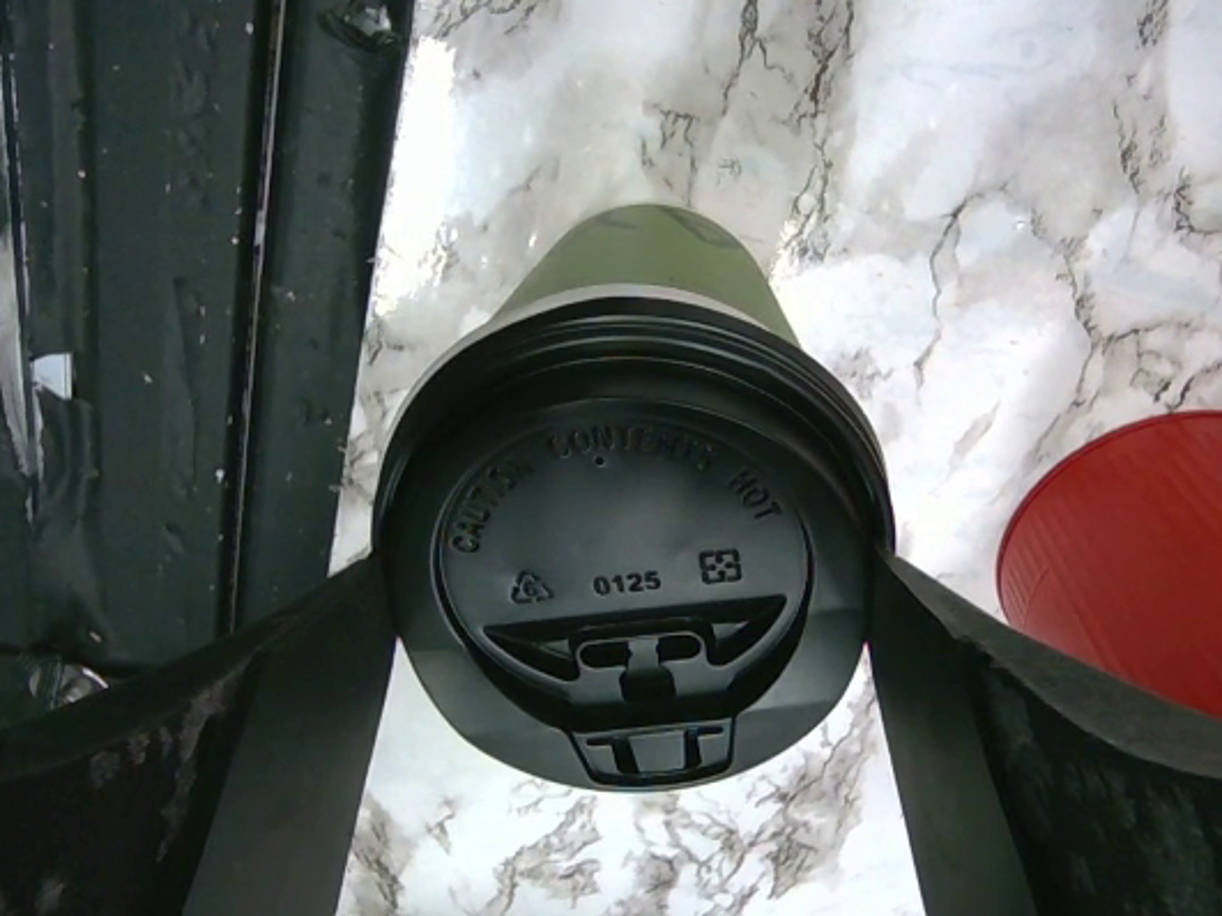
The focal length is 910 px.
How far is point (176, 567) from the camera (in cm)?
31.2
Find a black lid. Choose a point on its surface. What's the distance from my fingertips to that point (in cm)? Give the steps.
Where the fingertips would meet: at (629, 575), depth ≈ 14.9 cm
Black lid: at (631, 514), depth ≈ 13.7 cm
Forward = object depth - fingertip depth = 13.7 - 14.9 = -1.2 cm
Right of the fingertips ≈ 0.1 cm
Down from the fingertips ≈ -1.1 cm
Total distance = √(forward² + right² + down²) = √((-1.2)² + 0.1² + (-1.1)²) = 1.6 cm
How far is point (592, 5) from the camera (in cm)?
21.7
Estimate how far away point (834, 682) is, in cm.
15.3
